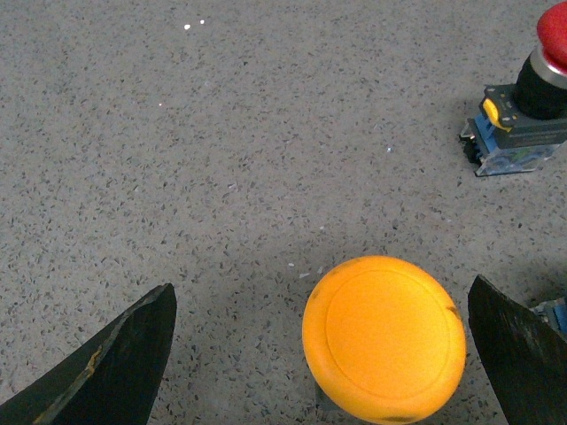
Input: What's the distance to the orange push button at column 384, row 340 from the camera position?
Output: Depth: 0.080 m.
